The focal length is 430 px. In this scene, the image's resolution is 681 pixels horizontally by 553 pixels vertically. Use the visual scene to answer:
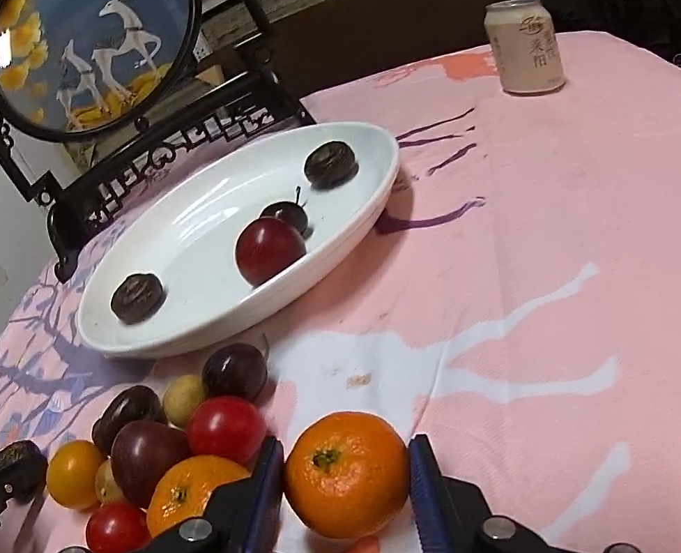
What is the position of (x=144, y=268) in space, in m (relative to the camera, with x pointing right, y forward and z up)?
(-0.167, 0.341, 0.011)

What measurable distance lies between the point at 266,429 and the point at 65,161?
1.638 metres

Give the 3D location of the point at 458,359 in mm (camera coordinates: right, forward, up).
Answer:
(46, 162, -32)

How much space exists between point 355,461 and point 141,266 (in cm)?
29.9

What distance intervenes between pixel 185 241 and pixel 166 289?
6.9 centimetres

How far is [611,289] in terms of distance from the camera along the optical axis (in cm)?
15.4

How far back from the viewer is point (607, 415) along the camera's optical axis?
11.7 cm

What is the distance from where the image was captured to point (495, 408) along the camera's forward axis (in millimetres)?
139

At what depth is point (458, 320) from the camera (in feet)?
0.581

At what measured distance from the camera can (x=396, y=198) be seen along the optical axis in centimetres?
27.8

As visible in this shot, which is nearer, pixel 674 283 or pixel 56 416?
pixel 674 283

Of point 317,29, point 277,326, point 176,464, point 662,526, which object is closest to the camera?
point 662,526

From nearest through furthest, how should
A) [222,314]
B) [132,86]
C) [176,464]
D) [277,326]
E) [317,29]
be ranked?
1. [176,464]
2. [222,314]
3. [277,326]
4. [132,86]
5. [317,29]

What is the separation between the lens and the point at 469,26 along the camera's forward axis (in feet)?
3.125

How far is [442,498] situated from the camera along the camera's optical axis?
0.084m

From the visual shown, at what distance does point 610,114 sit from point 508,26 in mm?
121

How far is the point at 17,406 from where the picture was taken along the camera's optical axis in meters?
0.297

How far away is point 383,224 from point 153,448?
179 millimetres

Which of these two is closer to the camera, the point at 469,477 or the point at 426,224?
the point at 469,477

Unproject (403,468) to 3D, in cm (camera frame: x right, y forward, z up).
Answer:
(1.8, 11.0, -5.3)

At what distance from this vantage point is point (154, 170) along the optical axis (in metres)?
0.538

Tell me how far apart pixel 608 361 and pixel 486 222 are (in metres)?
0.109

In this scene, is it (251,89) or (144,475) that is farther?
(251,89)
